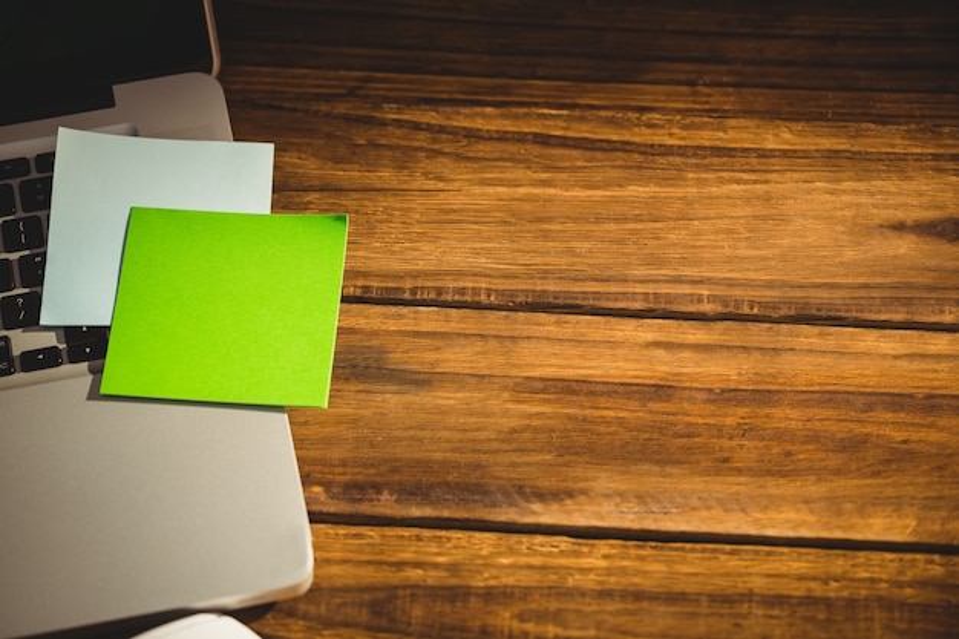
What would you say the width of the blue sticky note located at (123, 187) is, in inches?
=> 2.6 in
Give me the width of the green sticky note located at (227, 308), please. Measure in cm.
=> 7.8 cm
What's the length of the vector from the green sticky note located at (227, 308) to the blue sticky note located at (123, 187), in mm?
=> 59 mm
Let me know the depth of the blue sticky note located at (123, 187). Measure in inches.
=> 19.3 in
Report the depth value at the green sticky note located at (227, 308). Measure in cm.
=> 47.5 cm
